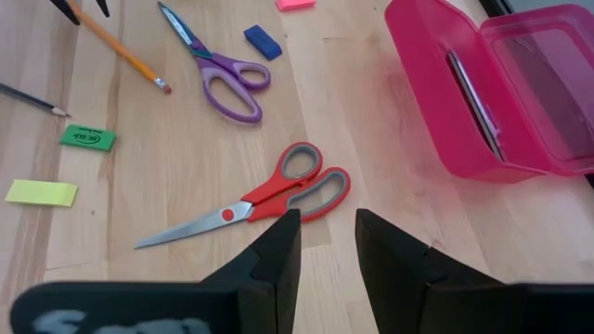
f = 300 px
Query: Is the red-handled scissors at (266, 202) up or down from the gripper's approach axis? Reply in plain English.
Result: Move the gripper down.
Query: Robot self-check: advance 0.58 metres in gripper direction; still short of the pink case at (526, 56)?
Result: No
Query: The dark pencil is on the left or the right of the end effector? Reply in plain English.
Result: The dark pencil? left.
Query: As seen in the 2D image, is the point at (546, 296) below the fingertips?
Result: Yes.
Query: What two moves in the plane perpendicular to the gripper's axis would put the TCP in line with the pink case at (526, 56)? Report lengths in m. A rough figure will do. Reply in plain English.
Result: Shift 0.28 metres right and 0.06 metres up.
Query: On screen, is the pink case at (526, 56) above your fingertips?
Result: Yes.
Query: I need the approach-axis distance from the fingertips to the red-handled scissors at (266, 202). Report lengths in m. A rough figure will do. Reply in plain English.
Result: Approx. 0.15 metres.
